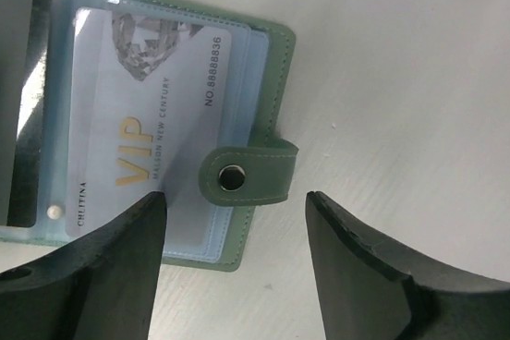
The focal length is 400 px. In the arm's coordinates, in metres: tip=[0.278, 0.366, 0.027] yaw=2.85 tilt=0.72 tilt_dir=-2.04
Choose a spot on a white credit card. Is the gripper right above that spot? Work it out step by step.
White credit card: at (150, 62)
Spot straight below the gripper: (234, 198)
Offset right in the image ~ -0.030 m
Offset up in the image ~ 0.050 m
Image right, in the arm's axes = (cos(yaw), sin(yaw)) = (cos(2.85), sin(2.85)) = (-0.958, 0.287)
Image up, in the arm's axes = (-sin(yaw), cos(yaw)) = (-0.287, -0.958)
Move = offset right * image right + offset up * image up = -0.030 * (-0.958, 0.287) + 0.050 * (-0.287, -0.958) = (0.014, -0.057) m
Goal = tip + move = (0.278, 0.366) + (0.014, -0.057) = (0.292, 0.309) m
Distance to move = sqrt(0.014**2 + (-0.057)**2) = 0.059 m
Lined up (within 0.02 m)? 0.059 >= 0.02, so no
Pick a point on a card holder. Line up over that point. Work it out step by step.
Card holder: at (92, 88)
Spot straight below the gripper: (234, 198)
Offset right in the image ~ -0.051 m
Offset up in the image ~ 0.040 m
Image right, in the arm's axes = (cos(yaw), sin(yaw)) = (cos(2.85), sin(2.85)) = (-0.958, 0.287)
Image up, in the arm's axes = (-sin(yaw), cos(yaw)) = (-0.287, -0.958)
Move = offset right * image right + offset up * image up = -0.051 * (-0.958, 0.287) + 0.040 * (-0.287, -0.958) = (0.037, -0.053) m
Goal = tip + move = (0.278, 0.366) + (0.037, -0.053) = (0.315, 0.313) m
Distance to move = sqrt(0.037**2 + (-0.053)**2) = 0.065 m
Lined up before moving (within 0.02 m)? 0.065 >= 0.02, so no
